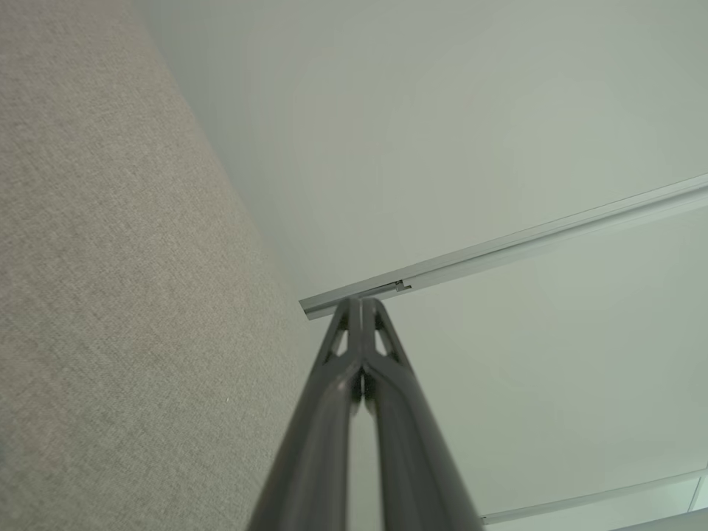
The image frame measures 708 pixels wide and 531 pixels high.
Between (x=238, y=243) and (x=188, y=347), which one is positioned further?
(x=238, y=243)

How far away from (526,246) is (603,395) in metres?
0.57

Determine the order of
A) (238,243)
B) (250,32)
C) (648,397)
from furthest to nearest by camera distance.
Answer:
(648,397) → (250,32) → (238,243)

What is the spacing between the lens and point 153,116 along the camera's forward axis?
0.31 m

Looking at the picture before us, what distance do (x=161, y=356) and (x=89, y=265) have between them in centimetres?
6.5

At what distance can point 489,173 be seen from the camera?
71.5 centimetres

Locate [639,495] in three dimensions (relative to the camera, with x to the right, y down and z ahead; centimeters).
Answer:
(105.0, 84.8, 121.1)

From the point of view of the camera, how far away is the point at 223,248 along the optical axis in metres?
0.34

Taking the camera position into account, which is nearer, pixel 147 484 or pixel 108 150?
pixel 147 484

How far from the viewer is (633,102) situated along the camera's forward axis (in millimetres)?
650

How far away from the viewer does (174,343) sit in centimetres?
23.2

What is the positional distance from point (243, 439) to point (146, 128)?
252 millimetres

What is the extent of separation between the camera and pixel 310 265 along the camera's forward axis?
2.666ft

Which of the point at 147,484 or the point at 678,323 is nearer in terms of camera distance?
the point at 147,484

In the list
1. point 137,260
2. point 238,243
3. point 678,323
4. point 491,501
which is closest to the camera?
point 137,260

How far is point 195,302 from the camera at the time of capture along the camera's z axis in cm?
26.8

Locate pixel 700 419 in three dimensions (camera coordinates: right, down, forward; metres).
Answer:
(1.085, 0.481, 1.030)

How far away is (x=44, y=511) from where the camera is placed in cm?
13.6

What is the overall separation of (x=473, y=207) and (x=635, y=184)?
1.102 ft

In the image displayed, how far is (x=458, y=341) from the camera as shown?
2.976ft

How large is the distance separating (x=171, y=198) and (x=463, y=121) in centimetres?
56.0

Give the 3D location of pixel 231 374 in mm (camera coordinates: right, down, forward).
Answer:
(-95, 84, 278)

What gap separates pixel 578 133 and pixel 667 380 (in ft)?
2.62
